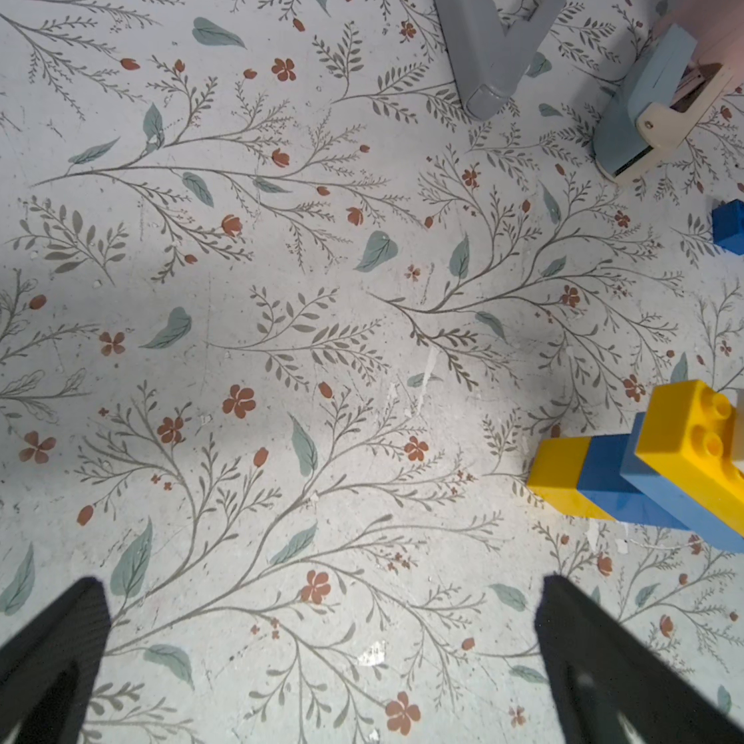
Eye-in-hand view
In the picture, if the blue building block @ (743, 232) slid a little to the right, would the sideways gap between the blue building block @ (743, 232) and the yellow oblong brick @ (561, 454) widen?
Yes.
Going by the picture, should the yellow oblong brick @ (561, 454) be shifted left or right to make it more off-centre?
Right.
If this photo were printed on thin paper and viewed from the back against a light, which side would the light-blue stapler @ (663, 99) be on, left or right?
Left.
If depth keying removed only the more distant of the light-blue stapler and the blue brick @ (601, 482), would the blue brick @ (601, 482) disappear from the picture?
No.
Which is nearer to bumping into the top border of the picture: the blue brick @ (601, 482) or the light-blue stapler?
The light-blue stapler.
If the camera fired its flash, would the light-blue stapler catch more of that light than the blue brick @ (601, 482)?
No.
